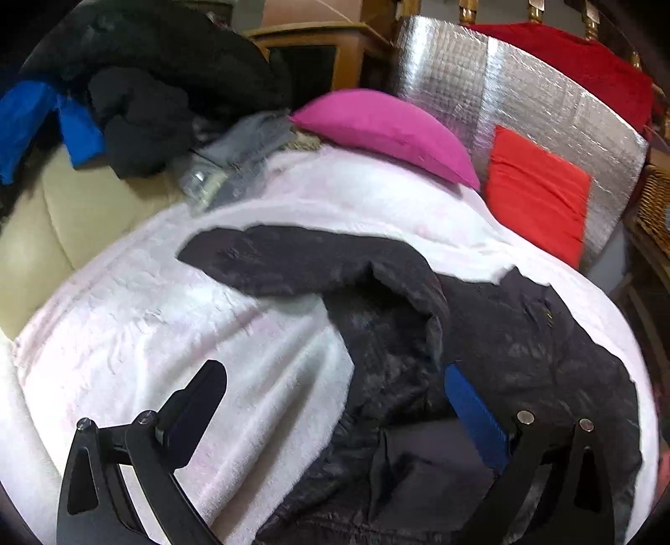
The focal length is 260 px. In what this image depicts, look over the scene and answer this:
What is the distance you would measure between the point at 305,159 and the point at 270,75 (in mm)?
216

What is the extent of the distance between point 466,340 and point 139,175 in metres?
0.524

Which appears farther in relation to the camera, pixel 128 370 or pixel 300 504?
pixel 128 370

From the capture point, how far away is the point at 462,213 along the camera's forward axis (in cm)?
44.4

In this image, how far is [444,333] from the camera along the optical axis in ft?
0.478

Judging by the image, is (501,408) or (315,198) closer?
(501,408)

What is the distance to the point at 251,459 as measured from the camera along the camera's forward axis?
0.510 feet

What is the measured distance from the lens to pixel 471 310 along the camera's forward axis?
0.908 ft

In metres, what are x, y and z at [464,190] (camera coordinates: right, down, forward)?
(0.277, -0.208, 0.469)

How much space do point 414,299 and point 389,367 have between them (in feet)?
0.176

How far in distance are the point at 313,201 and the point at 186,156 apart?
0.862 ft

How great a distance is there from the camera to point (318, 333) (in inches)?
9.54

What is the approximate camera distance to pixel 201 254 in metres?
0.311

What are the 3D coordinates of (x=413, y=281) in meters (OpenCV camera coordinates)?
(0.053, -0.004, 0.166)

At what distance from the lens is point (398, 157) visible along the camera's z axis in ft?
1.494

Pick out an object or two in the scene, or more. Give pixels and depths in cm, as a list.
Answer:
- sleeve (302, 268): 25.9 cm
- jacket (524, 336): 25.5 cm
- pink pillow (385, 130): 42.1 cm

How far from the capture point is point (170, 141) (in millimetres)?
296

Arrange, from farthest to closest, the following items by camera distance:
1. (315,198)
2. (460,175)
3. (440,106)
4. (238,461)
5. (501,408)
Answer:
(440,106)
(315,198)
(460,175)
(238,461)
(501,408)
